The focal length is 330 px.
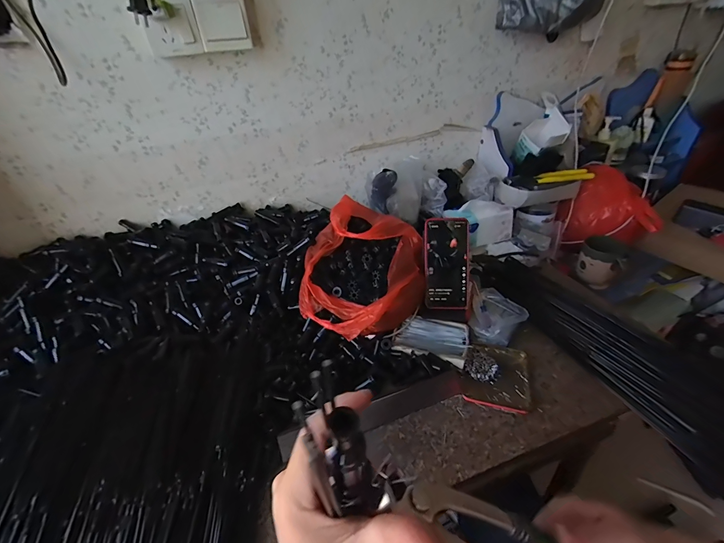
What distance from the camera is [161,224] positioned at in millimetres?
756

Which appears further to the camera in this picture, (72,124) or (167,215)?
(167,215)

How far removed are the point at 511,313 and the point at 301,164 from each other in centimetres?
57.8

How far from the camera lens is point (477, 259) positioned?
32.03 inches

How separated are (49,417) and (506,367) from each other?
70.2cm

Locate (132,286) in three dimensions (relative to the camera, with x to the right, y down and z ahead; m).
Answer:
(-0.447, 0.030, 0.650)

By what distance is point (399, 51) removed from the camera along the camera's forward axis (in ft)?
2.50

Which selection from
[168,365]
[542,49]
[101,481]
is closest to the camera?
[101,481]

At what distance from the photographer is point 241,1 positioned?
0.58 m

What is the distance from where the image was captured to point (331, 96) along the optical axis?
2.466 ft

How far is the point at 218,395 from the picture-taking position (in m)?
0.51

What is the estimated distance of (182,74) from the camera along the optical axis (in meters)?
0.64

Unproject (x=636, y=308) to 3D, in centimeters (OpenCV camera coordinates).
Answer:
(78.2, 10.7, 95.3)

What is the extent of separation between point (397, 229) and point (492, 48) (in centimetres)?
57.0

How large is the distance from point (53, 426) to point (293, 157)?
25.39 inches

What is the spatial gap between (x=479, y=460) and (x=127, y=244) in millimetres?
763

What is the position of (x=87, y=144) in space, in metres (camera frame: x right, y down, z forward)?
(-0.531, -0.245, 0.646)

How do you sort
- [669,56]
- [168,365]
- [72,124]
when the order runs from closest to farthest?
[168,365] → [72,124] → [669,56]

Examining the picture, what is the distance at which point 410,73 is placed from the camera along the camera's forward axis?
31.13 inches

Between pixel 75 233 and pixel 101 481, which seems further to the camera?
pixel 75 233

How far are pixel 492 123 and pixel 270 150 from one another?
615mm

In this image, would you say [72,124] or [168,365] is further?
[72,124]

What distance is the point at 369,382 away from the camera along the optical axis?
540 mm
